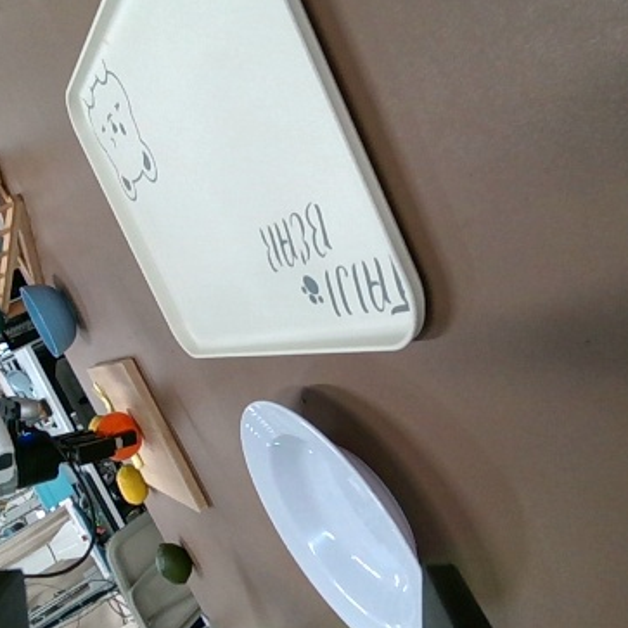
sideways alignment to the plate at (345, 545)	Right 7.3 cm.
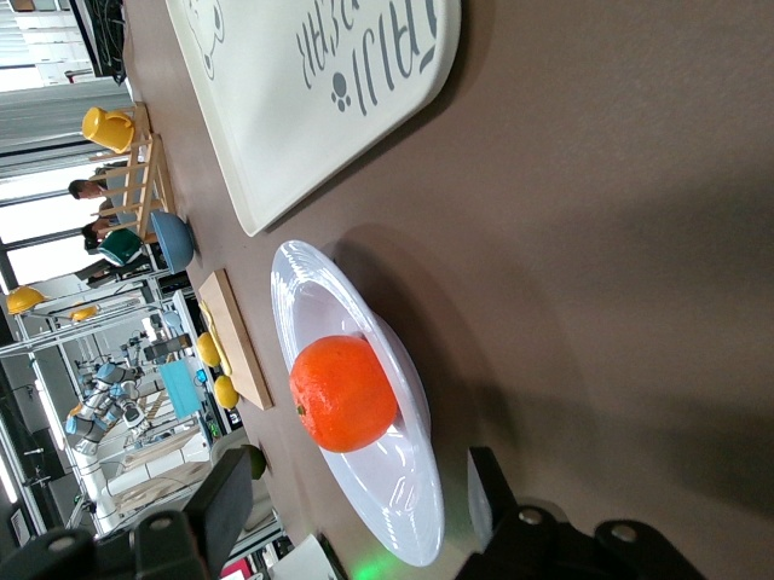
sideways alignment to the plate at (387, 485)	Right 1.1 cm.
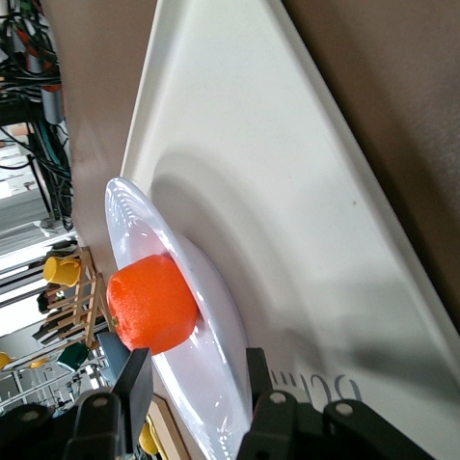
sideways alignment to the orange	Left 3.2 cm.
